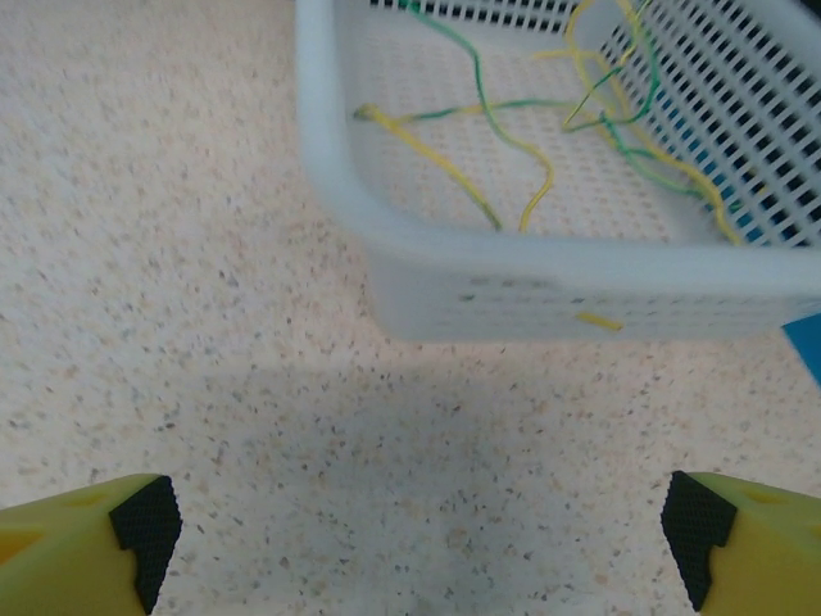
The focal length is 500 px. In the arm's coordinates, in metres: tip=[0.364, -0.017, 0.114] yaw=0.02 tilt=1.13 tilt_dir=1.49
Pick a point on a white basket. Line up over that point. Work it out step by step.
White basket: pixel (629, 253)
Going straight down, the gripper lands at: (362, 589)
Offset right in the picture ≈ 0.068 m
Offset up in the picture ≈ 0.080 m
Picture right, in the arm's axes = (cos(yaw), sin(yaw)) = (cos(0.02), sin(0.02)) = (1.000, 0.020)
Picture up, in the arm's axes = (-sin(yaw), cos(yaw)) = (-0.020, 1.000)
Move = offset right * picture right + offset up * picture up = 0.068 * (1.000, 0.020) + 0.080 * (-0.020, 1.000) = (0.066, 0.081) m
New position = tip + move = (0.364, -0.017) + (0.066, 0.081) = (0.430, 0.064) m
Distance to move = sqrt(0.066^2 + 0.081^2) = 0.104 m
Lined up to begin with (within 0.02 m)? 0.104 >= 0.02, so no
